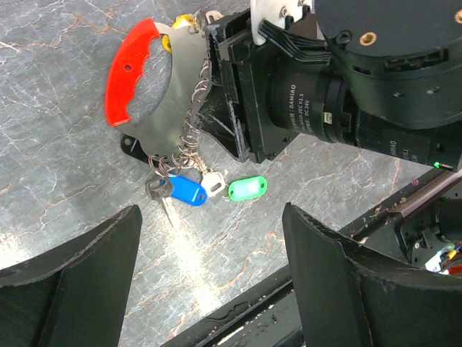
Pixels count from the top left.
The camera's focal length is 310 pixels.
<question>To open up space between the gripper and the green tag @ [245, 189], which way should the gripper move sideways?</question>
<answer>Left.</answer>
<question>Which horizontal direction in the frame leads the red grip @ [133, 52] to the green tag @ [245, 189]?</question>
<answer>Right.</answer>
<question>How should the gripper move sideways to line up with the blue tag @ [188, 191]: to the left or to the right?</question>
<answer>Left.</answer>
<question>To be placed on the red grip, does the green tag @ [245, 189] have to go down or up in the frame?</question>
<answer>Up.</answer>
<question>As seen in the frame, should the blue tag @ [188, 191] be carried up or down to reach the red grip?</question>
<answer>Up.</answer>
